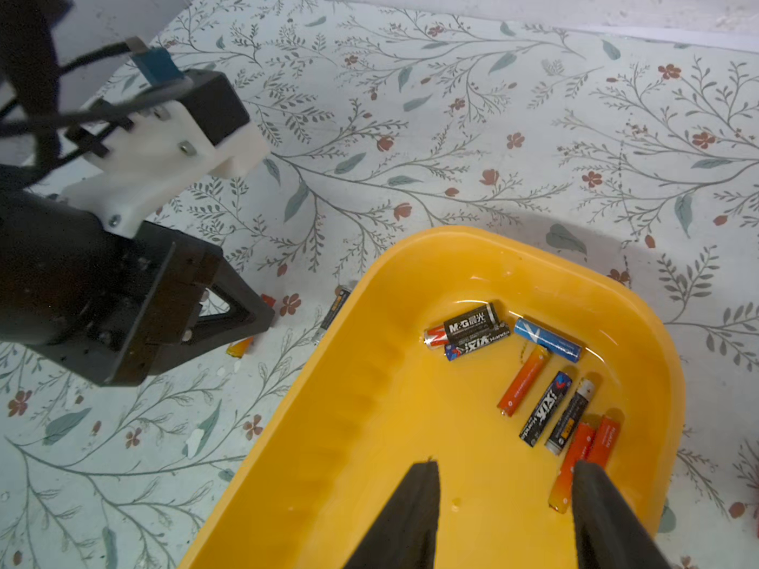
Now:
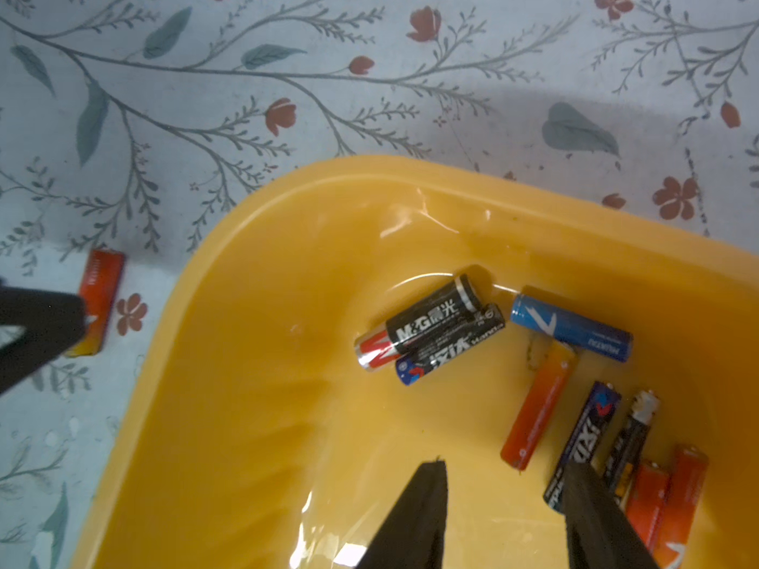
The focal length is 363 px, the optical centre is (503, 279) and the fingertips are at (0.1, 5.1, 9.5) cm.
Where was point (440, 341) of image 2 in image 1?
[472, 336]
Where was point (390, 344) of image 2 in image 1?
[444, 333]
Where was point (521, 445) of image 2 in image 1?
[509, 401]
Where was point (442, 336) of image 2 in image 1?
[474, 334]
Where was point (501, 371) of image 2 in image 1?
[504, 359]
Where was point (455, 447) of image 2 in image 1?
[470, 399]
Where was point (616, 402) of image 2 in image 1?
[568, 382]
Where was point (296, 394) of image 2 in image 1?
[388, 351]
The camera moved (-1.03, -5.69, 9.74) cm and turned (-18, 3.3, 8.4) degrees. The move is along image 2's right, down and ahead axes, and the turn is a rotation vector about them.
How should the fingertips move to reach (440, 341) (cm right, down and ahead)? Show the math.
Same point in image 1: (472, 336)
Lens distortion: small
Without the rotation = (472, 336) rotated by (18, -3.3, -8.4) degrees = (451, 227)
Disparity in y = 227 − 341 = -114 px
Pixels from centre = 227 − 279 = -52 px
Depth = (focal length × move down − pixels from centre × move ahead) ÷ disparity = (363 × (-5.69) − (-52) × 9.74) ÷ (-114) = (-2065.47 − (-506.48)) ÷ (-114) = -1558.99 ÷ (-114) = 13.7 cm
Right of the camera = (x − centre x) × depth ÷ focal length = (440 − 503) × 13.7 ÷ 363 = -2.4 cm
Down from the camera = (y − centre y) × depth ÷ focal length = (341 − 279) × 13.7 ÷ 363 = 2.3 cm
Offset = (right, down, depth) − fingertips = (-2.4, 2.3, 13.7) − (0.1, 5.1, 9.5) = (-2.5, -2.8, 4.2) cm
Would closing now pinch that exact spot? no
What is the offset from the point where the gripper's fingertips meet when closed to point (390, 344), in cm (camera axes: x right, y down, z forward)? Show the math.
Same point in image 1: (444, 333)
Lens distortion: small
Without the rotation = (444, 333) rotated by (18, -3.3, -8.4) degrees = (422, 228)
Disparity in y = 228 − 344 = -116 px
Pixels from centre = 228 − 279 = -51 px
Depth = (focal length × move down − pixels from centre × move ahead) ÷ disparity = (363 × (-5.69) − (-51) × 9.74) ÷ (-116) = (-2065.47 − (-496.74)) ÷ (-116) = -1568.73 ÷ (-116) = 13.5 cm
Right of the camera = (x − centre x) × depth ÷ focal length = (390 − 503) × 13.5 ÷ 363 = -4.2 cm
Down from the camera = (y − centre y) × depth ÷ focal length = (344 − 279) × 13.5 ÷ 363 = 2.4 cm
Offset = (right, down, depth) − fingertips = (-4.2, 2.4, 13.5) − (0.1, 5.1, 9.5) = (-4.3, -2.7, 4.0) cm
Would closing now pinch that exact spot? no
